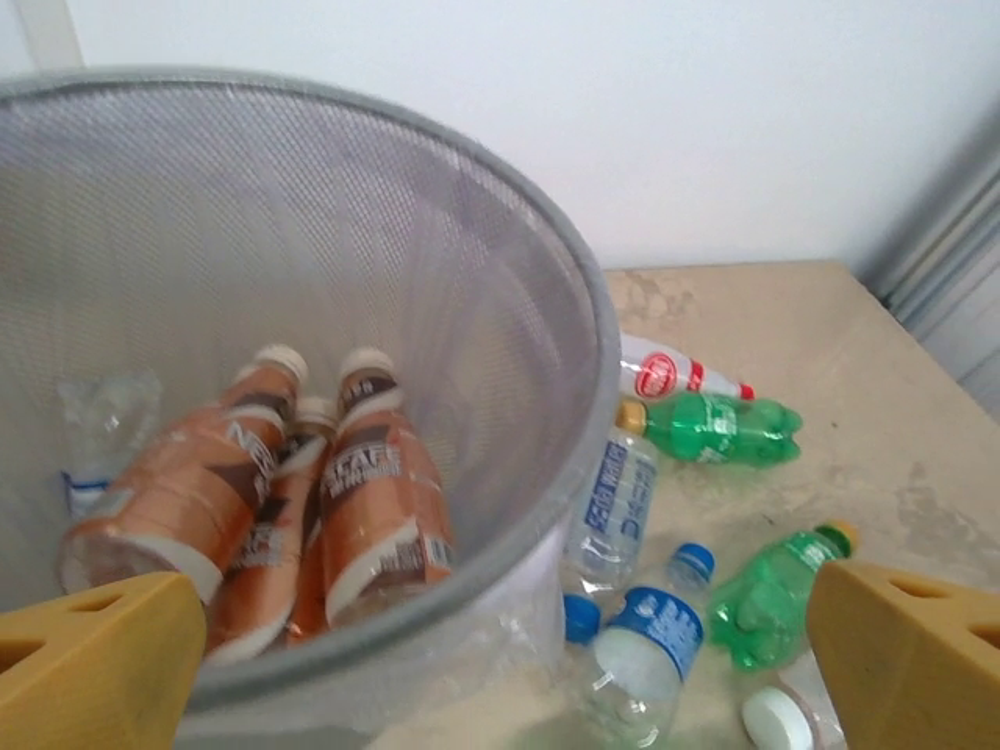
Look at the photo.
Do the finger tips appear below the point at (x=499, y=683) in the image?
No.

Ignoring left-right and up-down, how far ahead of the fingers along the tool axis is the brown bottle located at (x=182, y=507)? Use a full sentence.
The remaining forward travel before the fingers are even with the brown bottle located at (x=182, y=507) is 4.5 in.

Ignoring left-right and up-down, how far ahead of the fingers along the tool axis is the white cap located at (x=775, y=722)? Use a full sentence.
The remaining forward travel before the fingers are even with the white cap located at (x=775, y=722) is 6.8 in.

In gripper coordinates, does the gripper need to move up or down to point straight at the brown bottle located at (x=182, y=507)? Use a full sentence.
To aim directly at the brown bottle located at (x=182, y=507), the end effector must shift, in its own frame, down.

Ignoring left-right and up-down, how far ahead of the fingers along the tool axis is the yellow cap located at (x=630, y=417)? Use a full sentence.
The remaining forward travel before the fingers are even with the yellow cap located at (x=630, y=417) is 14.7 in.

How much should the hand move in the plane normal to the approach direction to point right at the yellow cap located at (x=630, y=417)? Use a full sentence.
The in-plane displacement from the gripper axis to the yellow cap located at (x=630, y=417) amounts to 4.4 in right and 7.4 in down.

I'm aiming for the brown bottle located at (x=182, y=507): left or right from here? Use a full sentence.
Relative to my fingers, the brown bottle located at (x=182, y=507) is on my left.

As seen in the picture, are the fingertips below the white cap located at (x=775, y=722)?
No.

